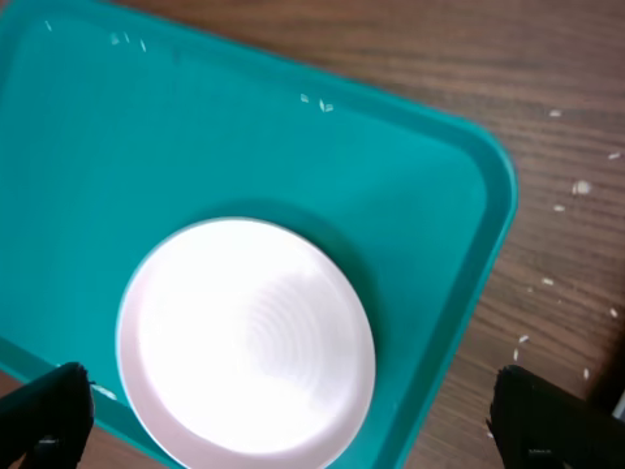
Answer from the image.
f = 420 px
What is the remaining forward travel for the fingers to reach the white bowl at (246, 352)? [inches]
about 6.8 in
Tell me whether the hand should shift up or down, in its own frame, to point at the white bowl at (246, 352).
down
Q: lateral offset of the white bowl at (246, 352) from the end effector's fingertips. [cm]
3.3 cm left
